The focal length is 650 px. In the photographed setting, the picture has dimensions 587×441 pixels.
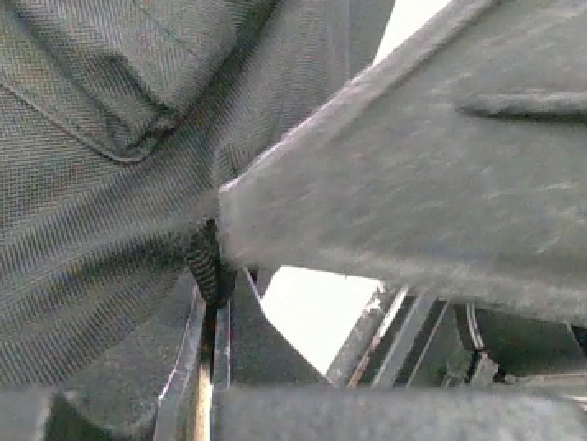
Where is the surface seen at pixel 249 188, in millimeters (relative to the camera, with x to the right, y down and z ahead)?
(-6, -4, 89)

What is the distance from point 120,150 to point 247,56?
0.054m

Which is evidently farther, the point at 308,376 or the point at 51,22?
the point at 51,22

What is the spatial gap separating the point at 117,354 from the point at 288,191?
3.4 centimetres

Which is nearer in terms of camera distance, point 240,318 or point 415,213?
point 415,213

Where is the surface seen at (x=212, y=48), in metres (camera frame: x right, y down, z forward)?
(-0.023, -0.050, 0.183)

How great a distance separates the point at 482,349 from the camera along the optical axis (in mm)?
340

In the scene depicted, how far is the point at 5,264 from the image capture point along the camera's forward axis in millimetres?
156

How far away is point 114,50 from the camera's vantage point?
0.164 meters

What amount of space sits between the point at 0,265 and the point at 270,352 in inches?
3.70

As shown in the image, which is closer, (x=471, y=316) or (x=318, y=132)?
(x=318, y=132)

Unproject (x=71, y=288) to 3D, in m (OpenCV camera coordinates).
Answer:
(-0.057, 0.018, 0.163)

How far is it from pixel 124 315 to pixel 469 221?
116 mm

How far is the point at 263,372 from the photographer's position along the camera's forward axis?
85mm

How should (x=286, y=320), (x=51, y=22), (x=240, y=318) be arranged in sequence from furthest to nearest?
(x=286, y=320) > (x=51, y=22) > (x=240, y=318)

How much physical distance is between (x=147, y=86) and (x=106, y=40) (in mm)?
16

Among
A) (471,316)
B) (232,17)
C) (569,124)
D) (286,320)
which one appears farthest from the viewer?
(471,316)

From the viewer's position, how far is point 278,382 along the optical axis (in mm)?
82

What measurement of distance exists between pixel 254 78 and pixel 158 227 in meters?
0.060

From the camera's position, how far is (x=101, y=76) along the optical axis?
168 millimetres

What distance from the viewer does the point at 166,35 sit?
173mm

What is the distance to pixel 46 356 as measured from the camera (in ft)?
0.512

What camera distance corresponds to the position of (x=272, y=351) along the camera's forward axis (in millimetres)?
93
